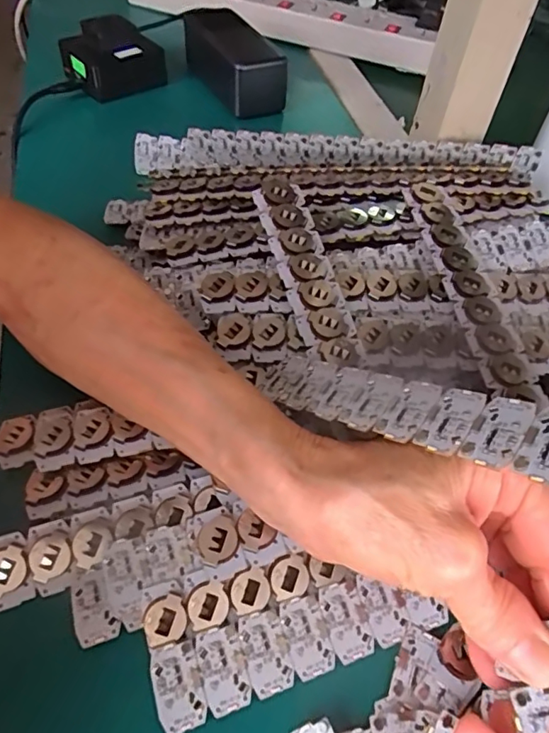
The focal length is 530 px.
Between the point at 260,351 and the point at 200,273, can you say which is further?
the point at 200,273

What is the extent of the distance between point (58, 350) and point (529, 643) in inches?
9.12

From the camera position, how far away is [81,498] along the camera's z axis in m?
0.254

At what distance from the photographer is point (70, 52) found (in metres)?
0.486

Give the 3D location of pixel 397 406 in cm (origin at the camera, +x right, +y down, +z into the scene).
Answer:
(4.9, 1.6, 21.4)

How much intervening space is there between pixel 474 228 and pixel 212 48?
0.317 meters

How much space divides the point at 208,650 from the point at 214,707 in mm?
20

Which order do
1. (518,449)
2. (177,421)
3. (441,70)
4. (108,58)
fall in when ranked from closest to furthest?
1. (518,449)
2. (177,421)
3. (441,70)
4. (108,58)

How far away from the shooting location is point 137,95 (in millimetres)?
504

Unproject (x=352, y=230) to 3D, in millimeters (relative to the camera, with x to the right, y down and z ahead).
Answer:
(49, -84, 328)

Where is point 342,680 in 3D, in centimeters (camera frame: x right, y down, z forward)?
(2.8, 12.9, 22.5)

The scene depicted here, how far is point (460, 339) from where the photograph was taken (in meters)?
0.287

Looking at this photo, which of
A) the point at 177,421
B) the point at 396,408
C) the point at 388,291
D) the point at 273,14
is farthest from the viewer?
the point at 273,14

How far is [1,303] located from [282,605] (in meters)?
0.202

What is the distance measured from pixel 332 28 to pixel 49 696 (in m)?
0.628

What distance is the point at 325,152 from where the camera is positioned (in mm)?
387

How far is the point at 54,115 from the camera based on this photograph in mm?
523

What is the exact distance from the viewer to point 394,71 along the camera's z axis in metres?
0.575

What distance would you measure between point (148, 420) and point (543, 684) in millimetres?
180

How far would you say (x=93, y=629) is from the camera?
0.751ft

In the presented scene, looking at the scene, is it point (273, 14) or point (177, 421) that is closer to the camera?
point (177, 421)

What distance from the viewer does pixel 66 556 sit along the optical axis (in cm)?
24.1

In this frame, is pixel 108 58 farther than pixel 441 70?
Yes
